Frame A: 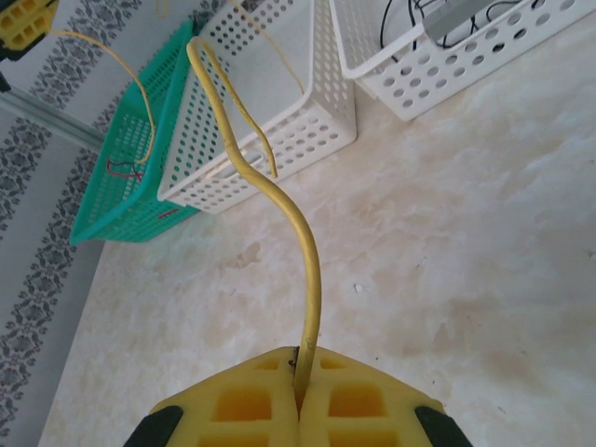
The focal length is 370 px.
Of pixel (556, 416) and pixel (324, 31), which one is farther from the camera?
My answer is pixel (324, 31).
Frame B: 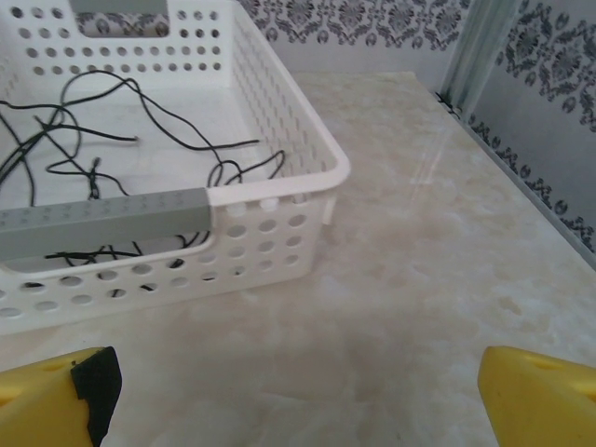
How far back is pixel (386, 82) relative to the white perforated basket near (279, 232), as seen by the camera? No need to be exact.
That's about 11 inches.
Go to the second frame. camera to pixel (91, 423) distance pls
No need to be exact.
Somewhere near 3 inches.
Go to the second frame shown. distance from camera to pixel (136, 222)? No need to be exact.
Estimated at 5 inches.
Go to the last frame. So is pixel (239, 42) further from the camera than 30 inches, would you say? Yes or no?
No
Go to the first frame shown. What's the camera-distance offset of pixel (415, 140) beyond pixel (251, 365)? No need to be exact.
Around 9 inches deeper.
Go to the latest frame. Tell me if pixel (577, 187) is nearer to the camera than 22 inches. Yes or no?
Yes
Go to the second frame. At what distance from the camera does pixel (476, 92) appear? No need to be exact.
Its depth is about 18 inches.
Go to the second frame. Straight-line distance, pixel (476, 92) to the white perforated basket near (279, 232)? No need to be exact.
~16 inches
